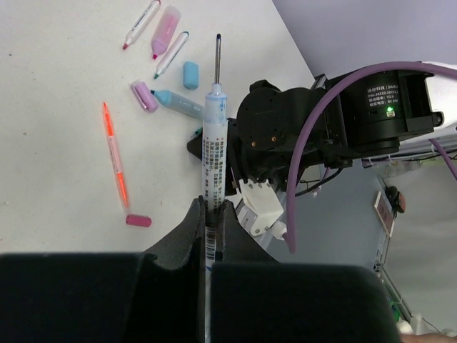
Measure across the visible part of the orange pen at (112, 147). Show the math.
Real span: about 14.1 cm
Endpoints: (103, 102), (126, 209)
Span in pixels = sqrt((126 - 103)^2 + (209 - 102)^2) = 109 px
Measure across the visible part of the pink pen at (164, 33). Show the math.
Real span: about 2.5 cm
Endpoints: (156, 29), (171, 36)
Span in pixels = sqrt((171 - 156)^2 + (36 - 29)^2) = 17 px
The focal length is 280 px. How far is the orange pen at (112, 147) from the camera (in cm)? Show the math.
Depth = focal length * real span / span in pixels = 280 * 14.1 / 109 = 36.2 cm
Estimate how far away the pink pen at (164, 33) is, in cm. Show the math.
Depth = focal length * real span / span in pixels = 280 * 2.5 / 17 = 41.2 cm
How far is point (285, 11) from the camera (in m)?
0.699
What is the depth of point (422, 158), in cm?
76.4
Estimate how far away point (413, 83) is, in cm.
23.7
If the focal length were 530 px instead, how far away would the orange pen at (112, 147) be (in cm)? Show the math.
Depth = focal length * real span / span in pixels = 530 * 14.1 / 109 = 68.6 cm
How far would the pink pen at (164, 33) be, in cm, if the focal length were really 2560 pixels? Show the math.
Depth = focal length * real span / span in pixels = 2560 * 2.5 / 17 = 376.5 cm
